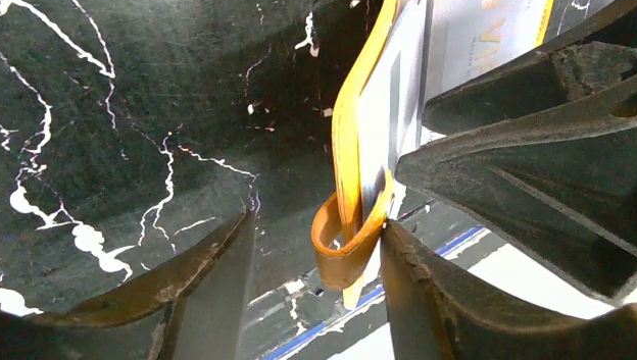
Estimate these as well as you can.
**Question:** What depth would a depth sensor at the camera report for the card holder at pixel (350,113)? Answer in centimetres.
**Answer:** Approx. 11.4 cm.

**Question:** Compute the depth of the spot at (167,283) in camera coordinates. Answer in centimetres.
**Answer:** Approx. 8.6 cm.

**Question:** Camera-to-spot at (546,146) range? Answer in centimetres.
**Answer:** Approx. 12.4 cm.

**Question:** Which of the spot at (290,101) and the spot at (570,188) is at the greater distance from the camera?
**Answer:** The spot at (290,101).

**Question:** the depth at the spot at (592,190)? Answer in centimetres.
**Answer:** Approx. 12.7 cm.

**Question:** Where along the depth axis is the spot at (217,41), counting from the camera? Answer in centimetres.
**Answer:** Approx. 13.1 cm.

